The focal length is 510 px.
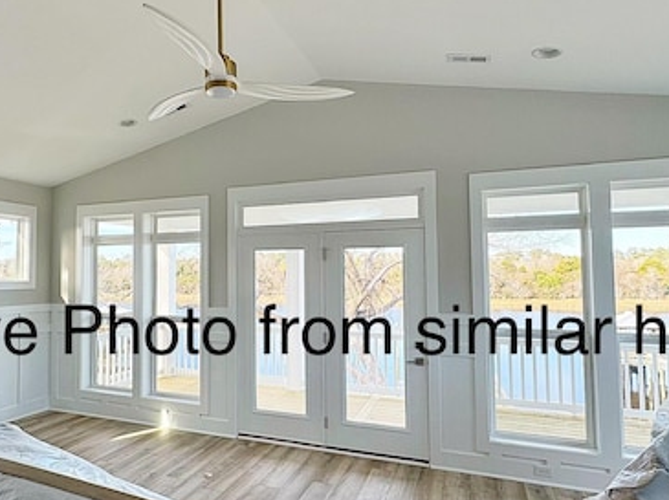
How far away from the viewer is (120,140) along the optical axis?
4.74 m

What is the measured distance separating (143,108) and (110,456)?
116 inches

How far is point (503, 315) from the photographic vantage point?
4.19 m

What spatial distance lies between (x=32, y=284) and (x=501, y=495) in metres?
4.86

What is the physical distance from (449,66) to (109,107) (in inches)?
105

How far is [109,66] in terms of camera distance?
3.44 metres

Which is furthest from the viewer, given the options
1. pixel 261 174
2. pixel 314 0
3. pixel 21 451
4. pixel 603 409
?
pixel 261 174

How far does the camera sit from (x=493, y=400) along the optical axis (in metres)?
4.16

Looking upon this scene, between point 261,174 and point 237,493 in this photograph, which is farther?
point 261,174

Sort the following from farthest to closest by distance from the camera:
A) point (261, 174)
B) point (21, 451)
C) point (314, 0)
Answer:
point (261, 174)
point (314, 0)
point (21, 451)

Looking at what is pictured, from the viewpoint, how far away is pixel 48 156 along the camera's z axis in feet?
15.3

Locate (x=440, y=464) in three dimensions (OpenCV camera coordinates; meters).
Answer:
(0.80, 1.69, 4.19)

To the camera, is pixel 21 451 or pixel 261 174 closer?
pixel 21 451

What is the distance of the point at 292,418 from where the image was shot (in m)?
4.60

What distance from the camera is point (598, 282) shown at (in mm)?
3993

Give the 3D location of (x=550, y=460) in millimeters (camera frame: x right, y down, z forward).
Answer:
(1527, 1532, 3970)

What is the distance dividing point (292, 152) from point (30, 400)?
151 inches

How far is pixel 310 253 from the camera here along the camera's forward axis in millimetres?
4611

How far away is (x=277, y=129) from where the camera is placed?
4.72 m

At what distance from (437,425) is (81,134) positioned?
3.94 m

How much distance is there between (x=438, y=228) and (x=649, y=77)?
1.64 metres

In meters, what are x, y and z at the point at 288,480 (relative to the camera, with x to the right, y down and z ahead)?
(-0.37, 1.72, 3.81)

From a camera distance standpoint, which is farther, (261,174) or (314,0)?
(261,174)
